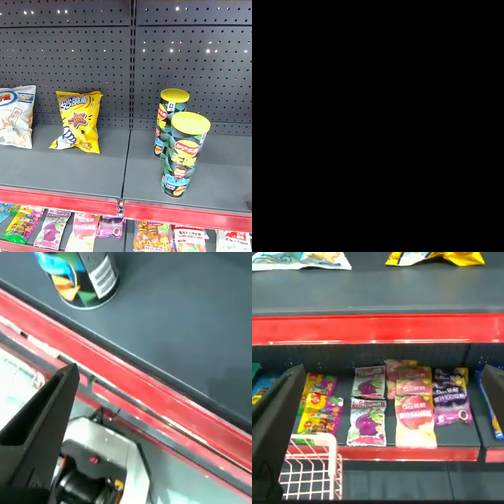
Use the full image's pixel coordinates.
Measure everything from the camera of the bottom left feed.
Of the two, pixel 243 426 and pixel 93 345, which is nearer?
pixel 243 426

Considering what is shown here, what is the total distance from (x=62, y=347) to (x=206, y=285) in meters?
0.167

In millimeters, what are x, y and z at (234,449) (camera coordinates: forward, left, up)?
(215, -99, -65)

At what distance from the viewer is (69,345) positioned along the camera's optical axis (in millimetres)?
276

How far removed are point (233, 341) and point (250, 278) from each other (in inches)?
2.81

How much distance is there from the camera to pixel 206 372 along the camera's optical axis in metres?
0.216

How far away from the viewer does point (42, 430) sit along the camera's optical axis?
8.8 cm

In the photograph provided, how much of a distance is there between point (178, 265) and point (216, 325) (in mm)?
78

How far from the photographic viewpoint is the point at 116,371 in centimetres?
25.2

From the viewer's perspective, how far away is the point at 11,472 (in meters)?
0.071

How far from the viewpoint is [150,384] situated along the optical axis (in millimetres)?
231

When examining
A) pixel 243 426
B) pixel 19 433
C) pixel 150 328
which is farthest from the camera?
pixel 150 328

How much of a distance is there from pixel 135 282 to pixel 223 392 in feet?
0.463

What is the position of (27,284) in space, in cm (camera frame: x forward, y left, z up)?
(29.2, 10.9, 10.4)

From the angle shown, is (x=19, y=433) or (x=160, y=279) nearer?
(x=19, y=433)

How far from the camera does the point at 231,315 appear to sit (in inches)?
8.96

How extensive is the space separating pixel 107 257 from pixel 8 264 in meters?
0.148

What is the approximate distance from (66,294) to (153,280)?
87 mm

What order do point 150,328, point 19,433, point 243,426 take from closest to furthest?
point 19,433 < point 243,426 < point 150,328

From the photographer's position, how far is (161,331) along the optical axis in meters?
0.236

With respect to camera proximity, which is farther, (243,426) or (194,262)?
(194,262)

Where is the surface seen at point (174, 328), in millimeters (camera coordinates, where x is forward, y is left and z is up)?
(234, -47, 47)

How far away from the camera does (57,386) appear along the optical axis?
106 mm
